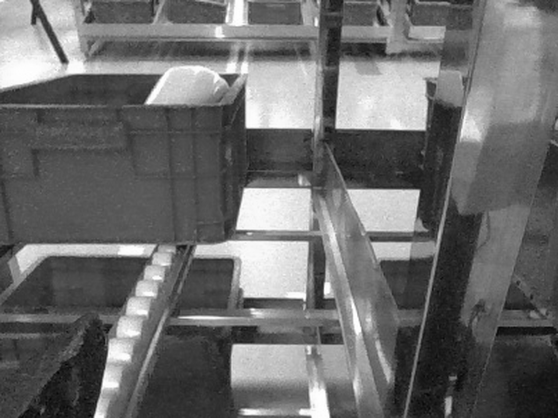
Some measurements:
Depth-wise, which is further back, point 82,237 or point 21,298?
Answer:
point 21,298
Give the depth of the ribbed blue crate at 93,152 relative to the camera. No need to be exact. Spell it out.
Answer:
six hundred nine millimetres
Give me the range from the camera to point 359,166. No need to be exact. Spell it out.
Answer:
one thousand thirty-nine millimetres
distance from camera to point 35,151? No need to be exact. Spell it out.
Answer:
six hundred eight millimetres
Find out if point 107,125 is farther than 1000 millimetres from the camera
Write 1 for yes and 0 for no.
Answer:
0
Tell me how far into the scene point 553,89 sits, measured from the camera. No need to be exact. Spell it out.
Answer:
two hundred seven millimetres
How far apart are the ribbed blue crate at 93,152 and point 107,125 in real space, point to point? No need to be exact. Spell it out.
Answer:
thirty-five millimetres
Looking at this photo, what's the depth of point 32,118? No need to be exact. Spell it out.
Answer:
five hundred ninety-four millimetres
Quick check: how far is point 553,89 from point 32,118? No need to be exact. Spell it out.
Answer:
five hundred thirty-two millimetres
